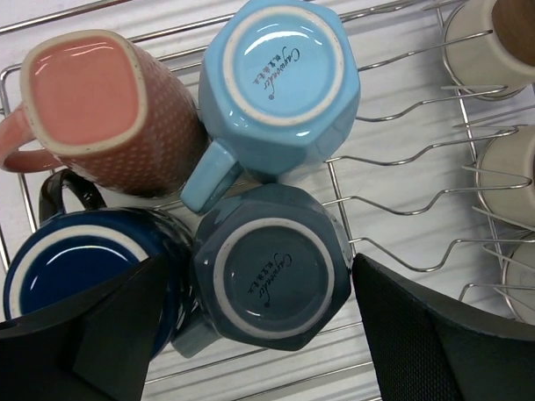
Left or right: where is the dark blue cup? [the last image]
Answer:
left
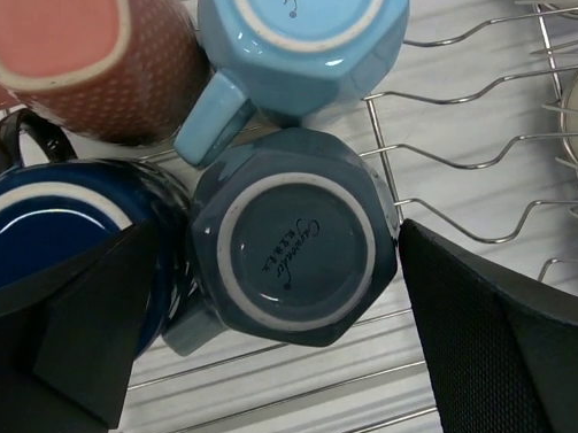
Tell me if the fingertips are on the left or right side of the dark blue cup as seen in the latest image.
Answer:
right
